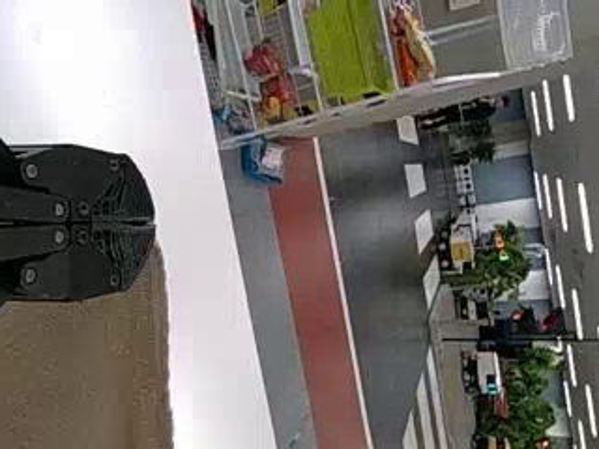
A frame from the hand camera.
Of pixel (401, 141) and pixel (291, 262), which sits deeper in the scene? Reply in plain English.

pixel (401, 141)

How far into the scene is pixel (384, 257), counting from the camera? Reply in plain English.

4.71 m, roughly.

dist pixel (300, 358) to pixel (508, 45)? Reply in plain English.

Close to 1.93 m.

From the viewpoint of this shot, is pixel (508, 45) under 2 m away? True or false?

true

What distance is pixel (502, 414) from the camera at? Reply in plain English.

8.73 m from the camera.

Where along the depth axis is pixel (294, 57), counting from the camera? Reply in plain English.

About 1.85 m from the camera.

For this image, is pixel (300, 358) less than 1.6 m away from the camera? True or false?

false

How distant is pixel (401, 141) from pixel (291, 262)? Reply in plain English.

Close to 4.77 m.

